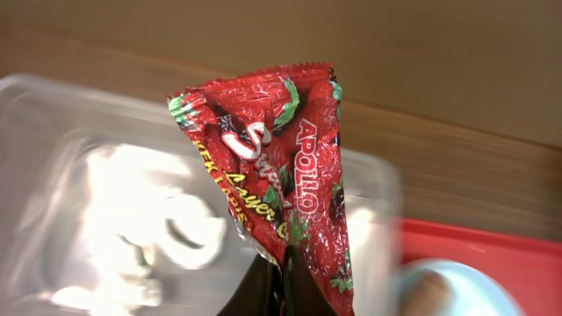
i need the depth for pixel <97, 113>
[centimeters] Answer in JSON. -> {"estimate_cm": 31.4}
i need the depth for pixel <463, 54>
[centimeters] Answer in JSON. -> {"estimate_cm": 35.6}
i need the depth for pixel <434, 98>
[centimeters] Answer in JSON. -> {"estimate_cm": 36.9}
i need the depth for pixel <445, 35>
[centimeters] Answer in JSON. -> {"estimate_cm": 34.4}
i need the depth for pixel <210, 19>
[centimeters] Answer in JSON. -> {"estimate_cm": 36.7}
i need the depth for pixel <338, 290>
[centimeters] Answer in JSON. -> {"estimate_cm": 10.0}
